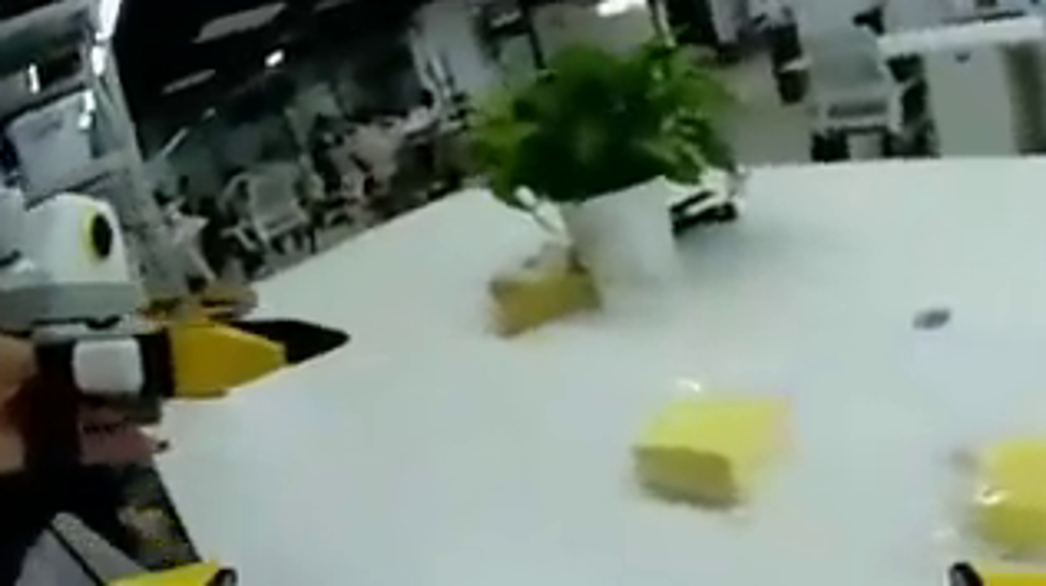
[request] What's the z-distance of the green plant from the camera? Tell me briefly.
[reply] Roughly 845 mm from the viewpoint.
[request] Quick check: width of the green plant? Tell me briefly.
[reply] I'd say 182 mm.
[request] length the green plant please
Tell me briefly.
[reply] It comes to about 331 mm.
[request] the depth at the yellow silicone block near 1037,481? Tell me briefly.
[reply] 321 mm.
